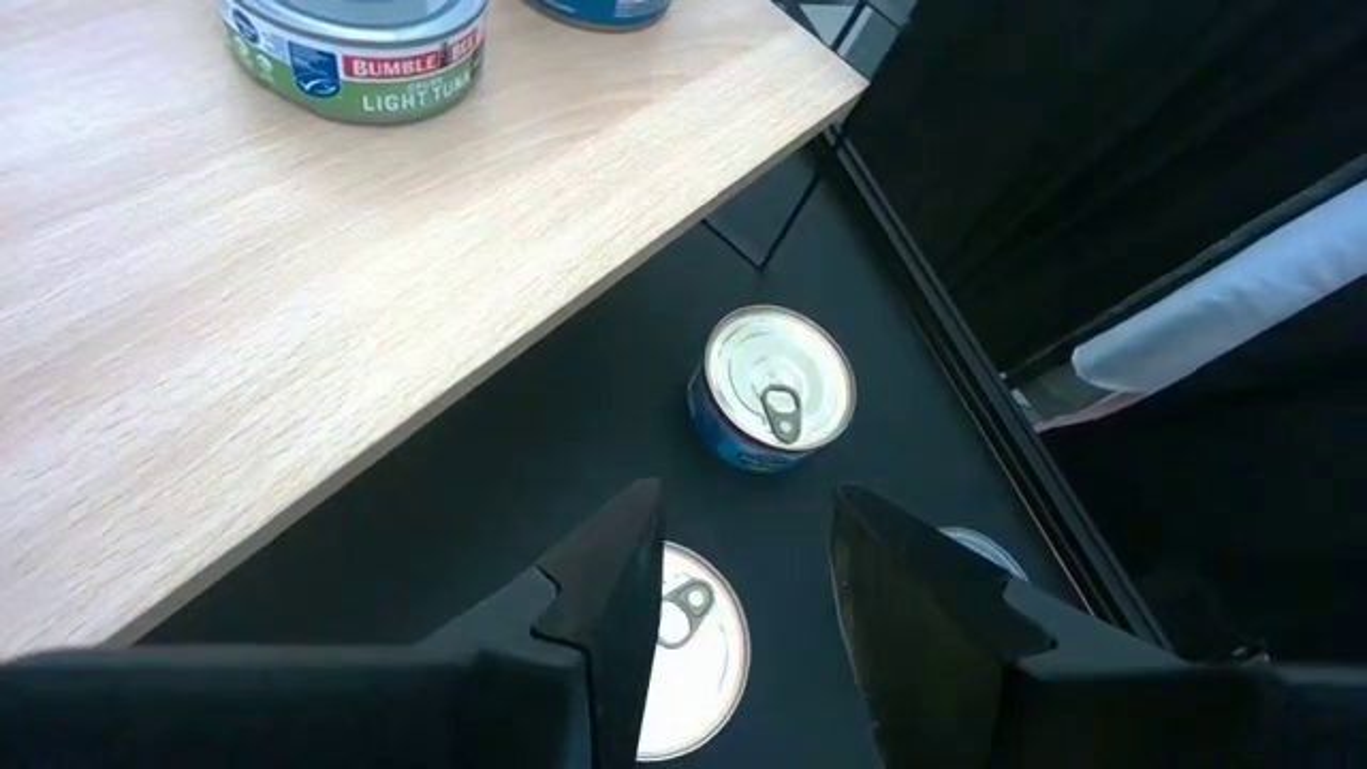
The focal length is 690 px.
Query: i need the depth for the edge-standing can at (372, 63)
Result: ~8.2 inches.
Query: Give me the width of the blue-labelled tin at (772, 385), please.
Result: ~3.5 inches.
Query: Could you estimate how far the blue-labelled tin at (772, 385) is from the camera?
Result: ~14.2 inches.
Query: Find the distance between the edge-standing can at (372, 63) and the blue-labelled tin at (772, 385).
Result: ~9.0 inches.
